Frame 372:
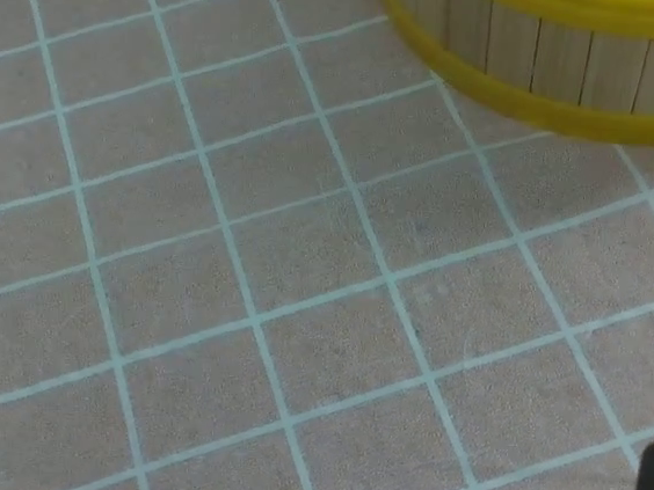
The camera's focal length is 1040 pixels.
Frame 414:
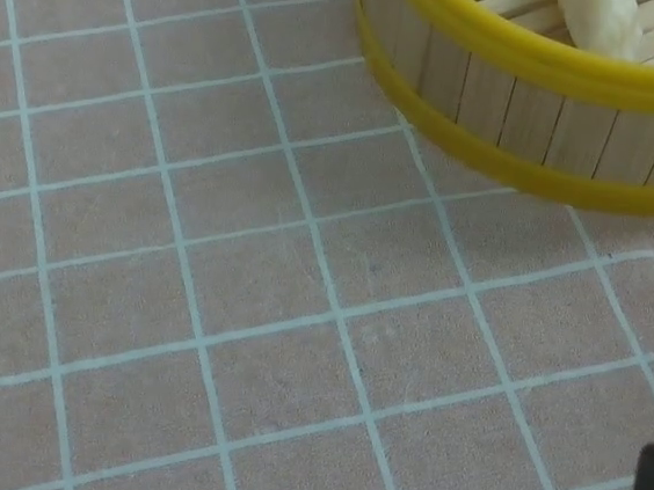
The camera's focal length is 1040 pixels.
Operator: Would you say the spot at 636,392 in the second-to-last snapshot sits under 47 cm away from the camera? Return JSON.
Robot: {"estimate": true}
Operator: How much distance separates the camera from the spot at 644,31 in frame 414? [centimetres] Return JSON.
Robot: {"estimate_cm": 41.4}
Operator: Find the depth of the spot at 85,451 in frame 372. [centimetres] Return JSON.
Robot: {"estimate_cm": 33.0}
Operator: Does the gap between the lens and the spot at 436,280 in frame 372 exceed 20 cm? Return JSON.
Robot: {"estimate": true}
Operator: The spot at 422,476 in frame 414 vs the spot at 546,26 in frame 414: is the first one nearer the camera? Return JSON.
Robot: {"estimate": true}
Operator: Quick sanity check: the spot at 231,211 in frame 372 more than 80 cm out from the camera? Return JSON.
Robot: {"estimate": false}
